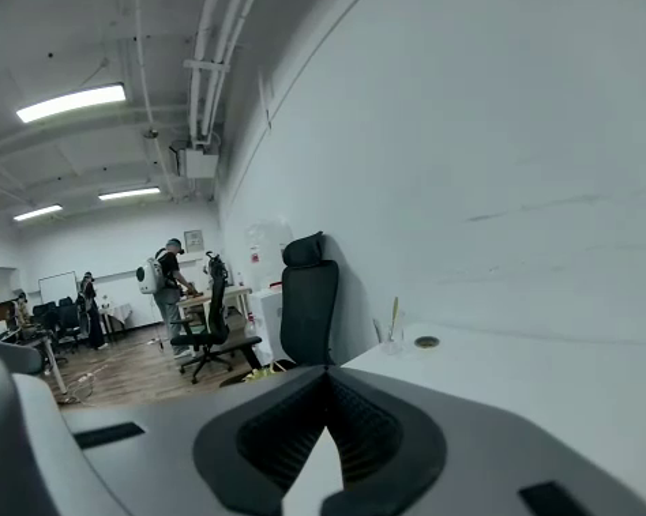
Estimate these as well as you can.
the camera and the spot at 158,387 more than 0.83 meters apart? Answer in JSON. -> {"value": true}
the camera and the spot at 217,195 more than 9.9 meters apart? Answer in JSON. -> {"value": false}
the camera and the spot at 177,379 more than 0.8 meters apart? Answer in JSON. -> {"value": true}
